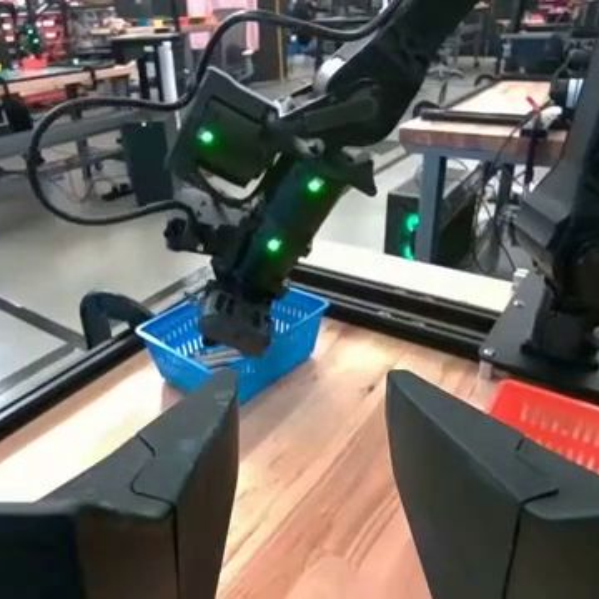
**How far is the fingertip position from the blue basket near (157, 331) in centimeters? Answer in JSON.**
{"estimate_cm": 41.6}

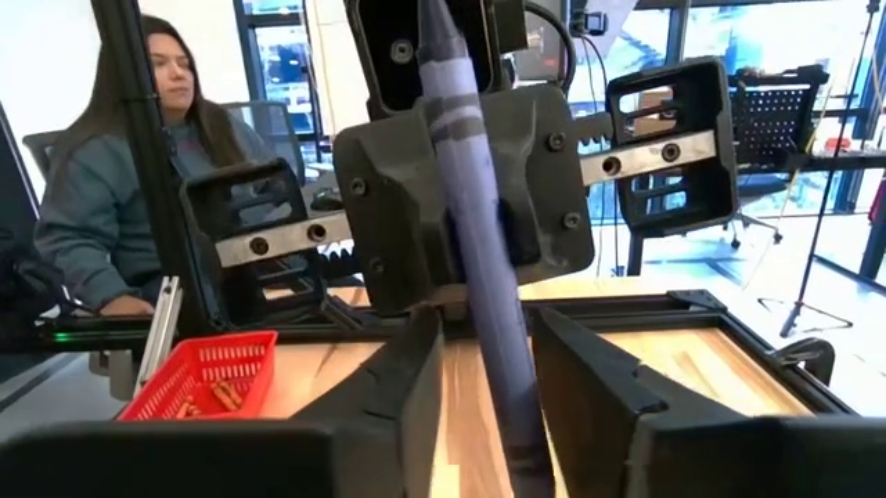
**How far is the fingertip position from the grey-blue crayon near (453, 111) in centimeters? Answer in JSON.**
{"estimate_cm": 5.5}

